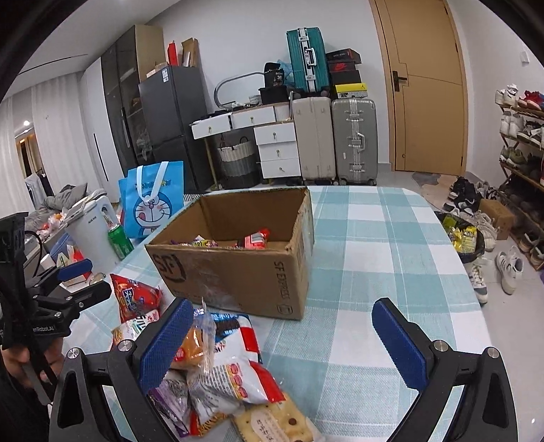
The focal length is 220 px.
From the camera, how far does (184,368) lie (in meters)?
0.142

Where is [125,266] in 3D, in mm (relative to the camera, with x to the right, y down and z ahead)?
(-346, 96, 415)

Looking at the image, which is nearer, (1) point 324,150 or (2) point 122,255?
(2) point 122,255

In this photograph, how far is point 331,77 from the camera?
147.6 cm

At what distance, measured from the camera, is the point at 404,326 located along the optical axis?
0.231 feet

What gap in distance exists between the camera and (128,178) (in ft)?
2.163

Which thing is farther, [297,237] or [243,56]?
[243,56]

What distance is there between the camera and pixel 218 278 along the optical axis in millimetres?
231

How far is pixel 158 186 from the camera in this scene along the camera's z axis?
0.644 meters

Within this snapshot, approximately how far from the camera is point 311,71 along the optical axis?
1420 mm

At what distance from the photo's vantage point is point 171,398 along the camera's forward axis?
0.382 feet

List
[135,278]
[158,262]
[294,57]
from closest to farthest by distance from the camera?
[158,262]
[135,278]
[294,57]

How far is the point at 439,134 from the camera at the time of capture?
1.635m

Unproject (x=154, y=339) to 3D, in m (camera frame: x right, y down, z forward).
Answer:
(-0.046, 0.044, 0.065)

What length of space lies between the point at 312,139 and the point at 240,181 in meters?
0.793

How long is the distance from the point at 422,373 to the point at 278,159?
1.909 metres

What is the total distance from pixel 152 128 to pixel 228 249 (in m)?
2.462

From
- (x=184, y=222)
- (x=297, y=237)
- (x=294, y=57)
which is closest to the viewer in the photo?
(x=297, y=237)

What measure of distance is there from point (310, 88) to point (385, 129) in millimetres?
911

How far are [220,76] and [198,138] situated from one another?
0.772 meters

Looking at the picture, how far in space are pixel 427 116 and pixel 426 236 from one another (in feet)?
6.947

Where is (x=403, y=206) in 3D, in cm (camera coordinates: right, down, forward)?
(30.0, -3.9, 43.3)

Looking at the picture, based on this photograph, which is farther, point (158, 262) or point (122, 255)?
point (122, 255)
